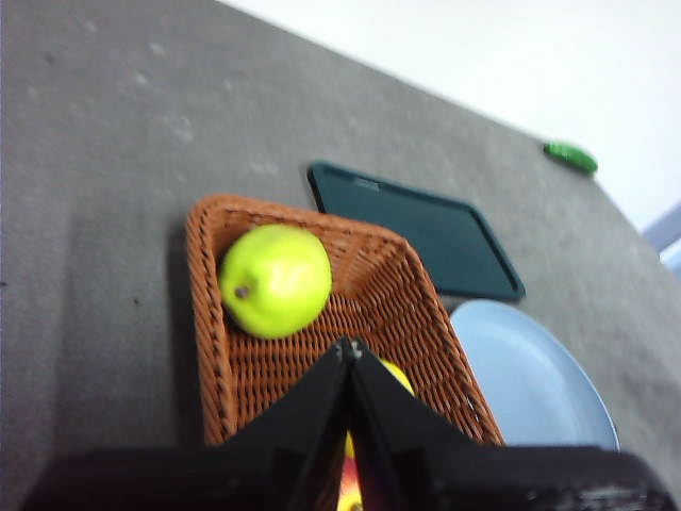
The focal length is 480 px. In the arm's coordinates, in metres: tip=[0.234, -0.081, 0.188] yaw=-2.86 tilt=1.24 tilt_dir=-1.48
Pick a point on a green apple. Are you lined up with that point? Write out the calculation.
Green apple: at (275, 270)
Where the gripper would land if lowered vertically: below the picture
Offset right in the picture ≈ 0.006 m
Offset up in the picture ≈ 0.126 m
Picture right, in the arm's axes = (cos(yaw), sin(yaw)) = (cos(-2.86), sin(-2.86)) = (-0.961, -0.278)
Picture up, in the arm's axes = (-sin(yaw), cos(yaw)) = (0.278, -0.961)
Move = offset right × picture right + offset up × picture up = 0.006 × (-0.961, -0.278) + 0.126 × (0.278, -0.961) = (0.029, -0.123) m
Goal = tip + move = (0.234, -0.081) + (0.029, -0.123) = (0.263, -0.204) m
Length of the move = √(0.029² + (-0.123)²) = 0.126 m
Lined up (within 0.02 m)? 0.126 ≥ 0.02, so no
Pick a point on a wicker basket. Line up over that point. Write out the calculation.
Wicker basket: at (384, 302)
Where the gripper would land if lowered vertically: below the picture
Offset right in the picture ≈ 0.122 m
Offset up in the picture ≈ 0.194 m
Picture right, in the arm's axes = (cos(yaw), sin(yaw)) = (cos(-2.86), sin(-2.86)) = (-0.961, -0.278)
Picture up, in the arm's axes = (-sin(yaw), cos(yaw)) = (0.278, -0.961)
Move = offset right × picture right + offset up × picture up = 0.122 × (-0.961, -0.278) + 0.194 × (0.278, -0.961) = (-0.063, -0.220) m
Goal = tip + move = (0.234, -0.081) + (-0.063, -0.220) = (0.171, -0.301) m
Length of the move = √((-0.063)² + (-0.220)²) = 0.229 m
Lined up to begin with (within 0.02 m)? 0.229 ≥ 0.02, so no
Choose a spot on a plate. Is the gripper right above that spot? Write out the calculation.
Plate: at (545, 401)
Where the gripper would land if lowered vertically: below the picture
Offset right in the picture ≈ 0.327 m
Offset up in the picture ≈ 0.178 m
Picture right, in the arm's axes = (cos(yaw), sin(yaw)) = (cos(-2.86), sin(-2.86)) = (-0.961, -0.278)
Picture up, in the arm's axes = (-sin(yaw), cos(yaw)) = (0.278, -0.961)
Move = offset right × picture right + offset up × picture up = 0.327 × (-0.961, -0.278) + 0.178 × (0.278, -0.961) = (-0.265, -0.262) m
Goal = tip + move = (0.234, -0.081) + (-0.265, -0.262) = (-0.031, -0.343) m
Length of the move = √((-0.265)² + (-0.262)²) = 0.373 m
Lined up (within 0.02 m)? 0.373 ≥ 0.02, so no
